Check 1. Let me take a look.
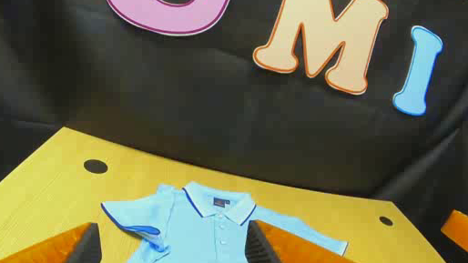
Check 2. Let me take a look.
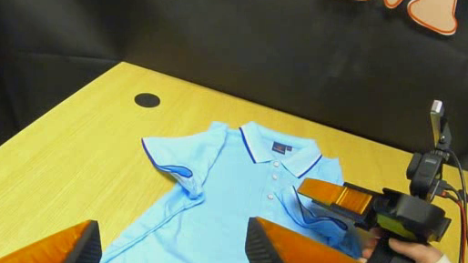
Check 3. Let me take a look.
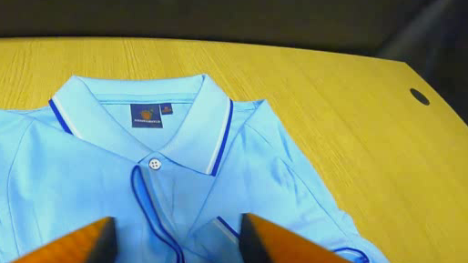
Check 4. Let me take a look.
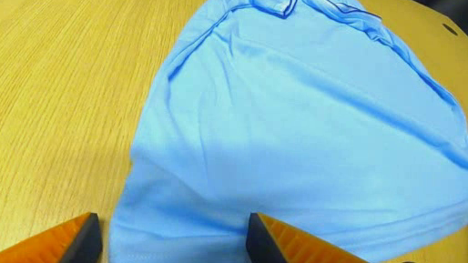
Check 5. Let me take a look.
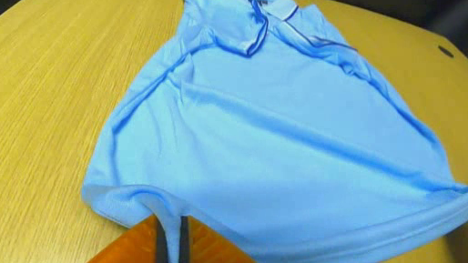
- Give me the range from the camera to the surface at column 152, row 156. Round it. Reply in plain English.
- It's 22 centimetres away.
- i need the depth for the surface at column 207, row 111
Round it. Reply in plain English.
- 26 centimetres.
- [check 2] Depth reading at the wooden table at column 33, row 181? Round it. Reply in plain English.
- The camera is 34 centimetres from the wooden table at column 33, row 181.
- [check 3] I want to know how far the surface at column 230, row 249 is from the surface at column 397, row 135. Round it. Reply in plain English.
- That's roughly 29 centimetres.
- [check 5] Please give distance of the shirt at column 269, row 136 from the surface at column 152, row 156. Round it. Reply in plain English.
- Somewhere around 10 centimetres.
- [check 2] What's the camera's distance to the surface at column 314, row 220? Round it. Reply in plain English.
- Roughly 39 centimetres.
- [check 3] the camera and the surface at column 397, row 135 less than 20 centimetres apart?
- No.
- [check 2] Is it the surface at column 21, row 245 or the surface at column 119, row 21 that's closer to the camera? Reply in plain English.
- It looks like the surface at column 21, row 245 is nearer.
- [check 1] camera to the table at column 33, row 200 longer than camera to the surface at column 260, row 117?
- No.
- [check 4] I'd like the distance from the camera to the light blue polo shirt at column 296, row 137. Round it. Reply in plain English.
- Roughly 23 centimetres from the viewpoint.
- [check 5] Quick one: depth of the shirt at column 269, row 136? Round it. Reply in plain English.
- The depth is 26 centimetres.
